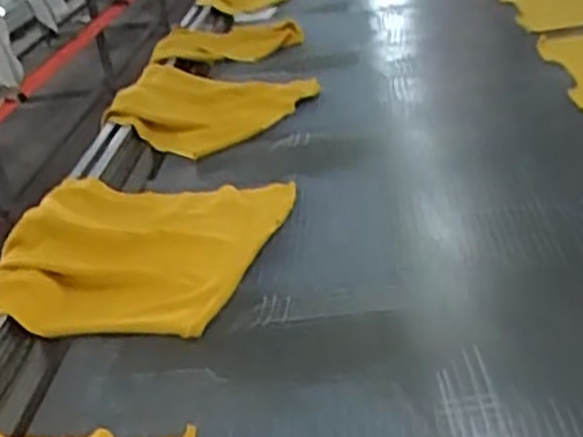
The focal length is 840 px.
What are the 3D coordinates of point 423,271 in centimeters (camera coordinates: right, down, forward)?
(15.2, 6.2, 96.9)

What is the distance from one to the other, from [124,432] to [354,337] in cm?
24.4

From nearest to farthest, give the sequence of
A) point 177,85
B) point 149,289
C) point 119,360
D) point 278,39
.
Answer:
point 119,360 → point 149,289 → point 177,85 → point 278,39

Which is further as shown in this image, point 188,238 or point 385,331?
point 188,238

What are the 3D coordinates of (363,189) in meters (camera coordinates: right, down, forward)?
(0.099, -0.040, 1.149)

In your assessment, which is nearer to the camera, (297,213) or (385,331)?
(385,331)

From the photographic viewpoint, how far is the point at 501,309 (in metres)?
0.958

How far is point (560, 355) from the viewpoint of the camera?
95.8 cm

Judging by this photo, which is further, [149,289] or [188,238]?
[188,238]

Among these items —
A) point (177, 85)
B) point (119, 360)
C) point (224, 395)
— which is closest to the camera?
point (224, 395)

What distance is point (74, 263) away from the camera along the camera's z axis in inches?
39.01

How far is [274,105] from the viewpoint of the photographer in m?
1.485

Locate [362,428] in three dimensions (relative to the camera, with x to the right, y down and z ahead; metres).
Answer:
(0.060, 0.178, 0.714)

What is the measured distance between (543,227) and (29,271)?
1.998ft

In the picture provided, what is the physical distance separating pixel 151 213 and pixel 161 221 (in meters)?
0.028

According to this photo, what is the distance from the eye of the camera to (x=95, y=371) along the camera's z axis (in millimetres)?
834

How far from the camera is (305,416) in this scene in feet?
2.416

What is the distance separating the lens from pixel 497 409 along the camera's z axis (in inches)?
27.55

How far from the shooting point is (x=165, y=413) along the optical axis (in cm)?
74.1

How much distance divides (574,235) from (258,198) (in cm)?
38.6

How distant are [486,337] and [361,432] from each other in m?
0.305

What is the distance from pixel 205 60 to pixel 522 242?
3.254 ft

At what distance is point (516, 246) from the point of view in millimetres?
993
